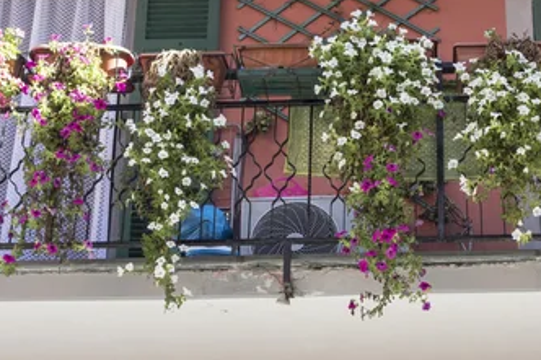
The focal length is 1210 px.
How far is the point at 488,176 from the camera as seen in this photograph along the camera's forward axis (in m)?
5.35

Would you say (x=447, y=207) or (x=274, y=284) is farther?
(x=447, y=207)

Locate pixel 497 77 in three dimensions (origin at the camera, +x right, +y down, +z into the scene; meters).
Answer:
(1.04, -0.47, 5.48)

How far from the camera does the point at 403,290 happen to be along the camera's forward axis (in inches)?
209

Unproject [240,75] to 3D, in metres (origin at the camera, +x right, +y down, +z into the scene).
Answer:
(-0.15, -0.53, 6.18)

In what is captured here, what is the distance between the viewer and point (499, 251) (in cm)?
553

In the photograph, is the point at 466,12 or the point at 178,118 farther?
the point at 466,12

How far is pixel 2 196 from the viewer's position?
280 inches

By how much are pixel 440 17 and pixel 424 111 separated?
2201mm

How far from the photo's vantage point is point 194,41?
7850 mm

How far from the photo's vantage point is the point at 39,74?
591 centimetres

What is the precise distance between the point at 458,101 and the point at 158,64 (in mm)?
1505

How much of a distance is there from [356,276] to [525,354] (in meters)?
1.11

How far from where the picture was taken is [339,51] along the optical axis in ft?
18.7

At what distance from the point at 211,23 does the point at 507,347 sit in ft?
9.98

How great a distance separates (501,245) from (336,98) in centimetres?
161

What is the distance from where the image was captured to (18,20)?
781 centimetres

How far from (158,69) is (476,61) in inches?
60.8

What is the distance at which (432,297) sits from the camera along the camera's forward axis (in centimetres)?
557

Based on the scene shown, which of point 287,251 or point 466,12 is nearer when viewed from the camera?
point 287,251

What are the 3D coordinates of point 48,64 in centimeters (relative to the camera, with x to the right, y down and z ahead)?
(-108, -56, 594)
